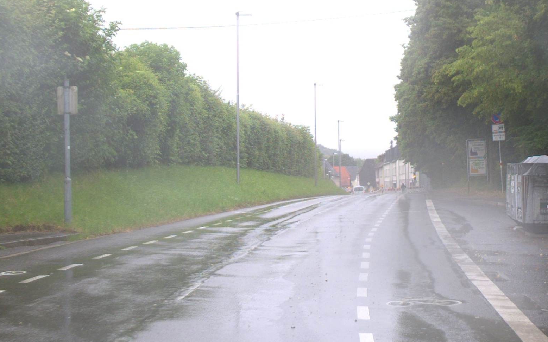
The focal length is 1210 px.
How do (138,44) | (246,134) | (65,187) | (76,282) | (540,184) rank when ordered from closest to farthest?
(540,184) < (76,282) < (65,187) < (138,44) < (246,134)

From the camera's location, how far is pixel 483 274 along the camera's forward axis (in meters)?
16.6

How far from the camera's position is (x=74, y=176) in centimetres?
3076

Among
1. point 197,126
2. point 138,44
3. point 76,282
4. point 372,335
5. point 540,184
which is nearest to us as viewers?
point 372,335

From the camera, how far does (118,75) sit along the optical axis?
3148cm

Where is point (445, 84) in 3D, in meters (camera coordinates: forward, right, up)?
(53.07, 7.55, 3.81)

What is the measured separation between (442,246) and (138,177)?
1581 centimetres

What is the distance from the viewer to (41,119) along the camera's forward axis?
27.7m

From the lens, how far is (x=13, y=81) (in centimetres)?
2526

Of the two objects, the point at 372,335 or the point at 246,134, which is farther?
the point at 246,134

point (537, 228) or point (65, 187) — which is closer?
point (537, 228)

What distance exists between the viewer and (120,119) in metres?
35.2

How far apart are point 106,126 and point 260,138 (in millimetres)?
37512

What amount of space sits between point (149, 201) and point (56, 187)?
4145 millimetres

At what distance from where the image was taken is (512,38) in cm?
3954

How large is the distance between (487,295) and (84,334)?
46.7 ft

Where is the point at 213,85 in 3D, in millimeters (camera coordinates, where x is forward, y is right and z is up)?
(52366, -2630, 3701)

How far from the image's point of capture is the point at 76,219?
2603 cm

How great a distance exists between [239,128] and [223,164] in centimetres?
455

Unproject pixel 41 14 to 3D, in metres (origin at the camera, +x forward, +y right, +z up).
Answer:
(27.13, -5.22, 3.48)

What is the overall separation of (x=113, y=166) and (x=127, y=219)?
9036 mm

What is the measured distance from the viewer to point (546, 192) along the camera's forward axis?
2401 centimetres

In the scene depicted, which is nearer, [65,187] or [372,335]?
[372,335]
